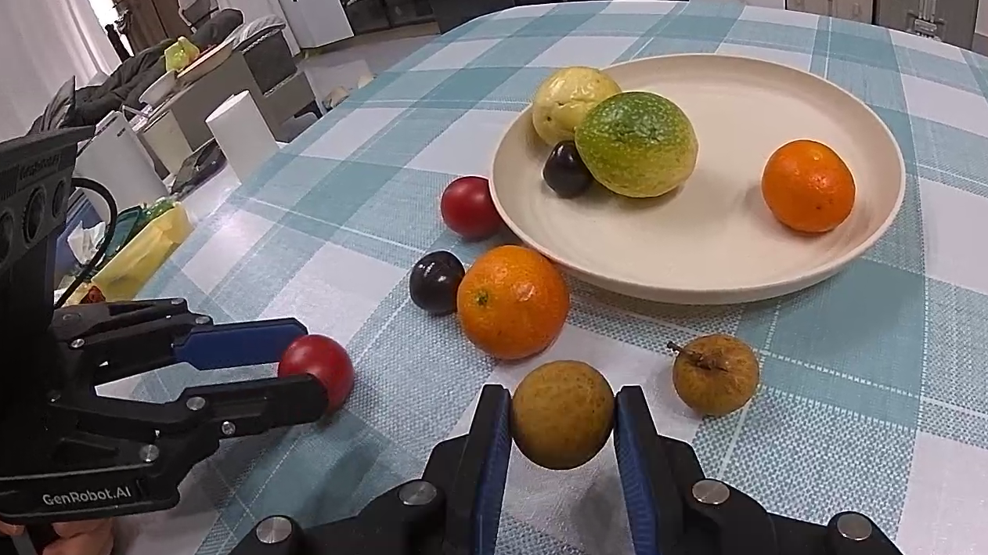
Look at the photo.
Query: If the cream plate near (709, 241) were pushed directly away from the centre of the photo, which way would it move in the image, right or left?
(1) left
(2) right
Result: (2)
Query: Making a collage where they overlap and the real depth order is kept, which of the tomato near (470, 213) or the brown round fruit near (561, 407) goes in front?
(1) the tomato
(2) the brown round fruit
Result: (2)
